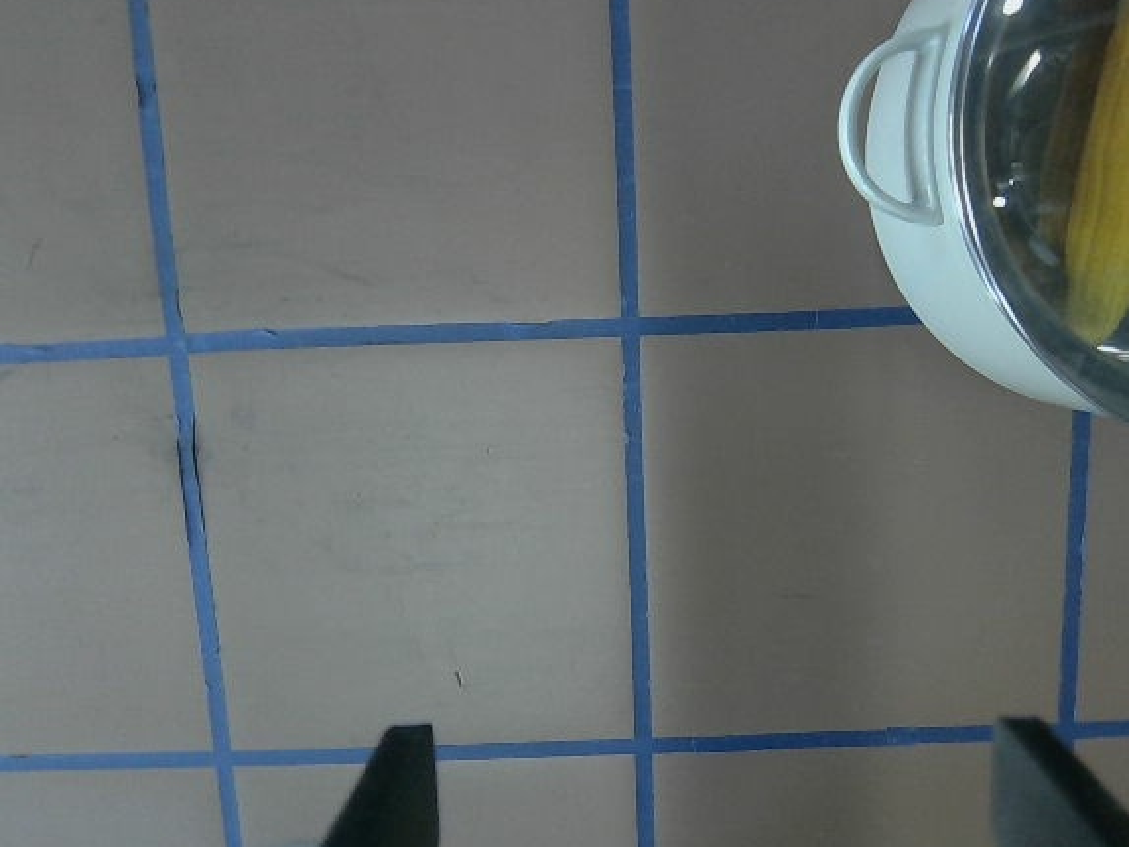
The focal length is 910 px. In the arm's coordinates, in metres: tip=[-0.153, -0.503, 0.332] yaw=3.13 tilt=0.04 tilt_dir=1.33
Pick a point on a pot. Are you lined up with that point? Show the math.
Pot: at (960, 150)
Where the gripper would land: (665, 430)
Offset right in the picture ≈ 0.107 m
Offset up in the picture ≈ 0.126 m
Picture right, in the arm's axes = (cos(yaw), sin(yaw)) = (cos(3.13), sin(3.13)) = (-1.000, 0.012)
Picture up, in the arm's axes = (-sin(yaw), cos(yaw)) = (-0.012, -1.000)
Move = offset right × picture right + offset up × picture up = 0.107 × (-1.000, 0.012) + 0.126 × (-0.012, -1.000) = (-0.109, -0.125) m
Target = tip + move = (-0.153, -0.503) + (-0.109, -0.125) = (-0.262, -0.628) m
Distance to move = √((-0.109)² + (-0.125)²) = 0.166 m
Lined up (within 0.02 m)? 0.166 ≥ 0.02, so no
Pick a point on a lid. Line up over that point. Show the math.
Lid: at (1106, 140)
Where the gripper would land: (665, 430)
Offset right in the picture ≈ 0.188 m
Offset up in the picture ≈ 0.137 m
Picture right, in the arm's axes = (cos(yaw), sin(yaw)) = (cos(3.13), sin(3.13)) = (-1.000, 0.012)
Picture up, in the arm's axes = (-sin(yaw), cos(yaw)) = (-0.012, -1.000)
Move = offset right × picture right + offset up × picture up = 0.188 × (-1.000, 0.012) + 0.137 × (-0.012, -1.000) = (-0.190, -0.135) m
Target = tip + move = (-0.153, -0.503) + (-0.190, -0.135) = (-0.343, -0.638) m
Distance to move = √((-0.190)² + (-0.135)²) = 0.233 m
Lined up before the move (within 0.02 m)? 0.233 ≥ 0.02, so no
